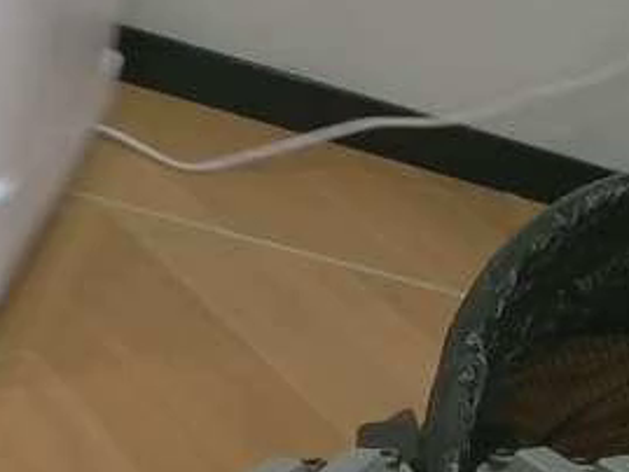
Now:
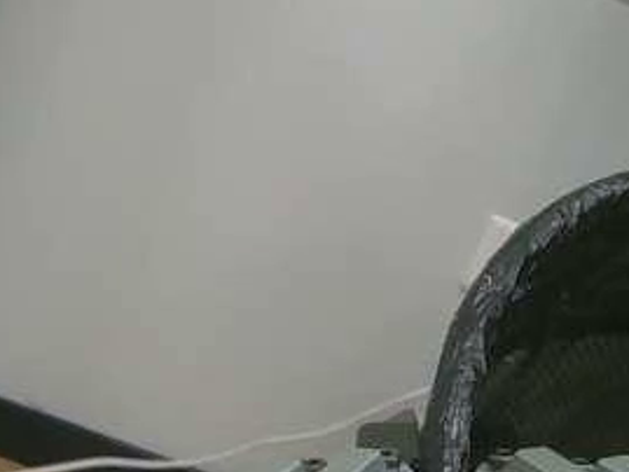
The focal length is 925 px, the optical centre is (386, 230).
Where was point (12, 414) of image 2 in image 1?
[279, 82]
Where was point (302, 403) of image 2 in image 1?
[568, 55]
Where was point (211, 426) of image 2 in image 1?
[475, 83]
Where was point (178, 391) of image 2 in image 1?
[441, 49]
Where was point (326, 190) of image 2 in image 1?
out of view
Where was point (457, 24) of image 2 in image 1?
out of view
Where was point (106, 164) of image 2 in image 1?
out of view
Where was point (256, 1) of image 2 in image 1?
out of view
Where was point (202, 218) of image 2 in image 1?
out of view
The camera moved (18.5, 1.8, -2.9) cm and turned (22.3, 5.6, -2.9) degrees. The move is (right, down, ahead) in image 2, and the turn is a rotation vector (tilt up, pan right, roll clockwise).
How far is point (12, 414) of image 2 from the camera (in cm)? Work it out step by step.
Match in image 1: (279, 82)
Lens distortion: small
Corrected for the turn = (279, 82) rotated by (-22.3, -5.6, 2.9) degrees = (181, 440)
Shift in x = 181 - 12 = 169 px
Pixels from centre = 181 - 386 = -205 px
Depth = (focal length × move right - pixels from centre × move ahead) / shift = (925 × 18.5 - (-205) × (-2.9)) / 169 = (17112.5 - 594.5) / 169 = 16518 / 169 = 97.7 cm
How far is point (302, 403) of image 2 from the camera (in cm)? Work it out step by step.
Match in image 1: (568, 55)
Lens distortion: small
Corrected for the turn = (568, 55) rotated by (-22.3, -5.6, 2.9) degrees = (474, 427)
Shift in x = 474 - 302 = 172 px
Pixels from centre = 474 - 386 = 88 px
Depth = (focal length × move right - pixels from centre × move ahead) / shift = (925 × 18.5 - 88 × (-2.9)) / 172 = (17112.5 - (-255.2)) / 172 = 17367.7 / 172 = 101.0 cm
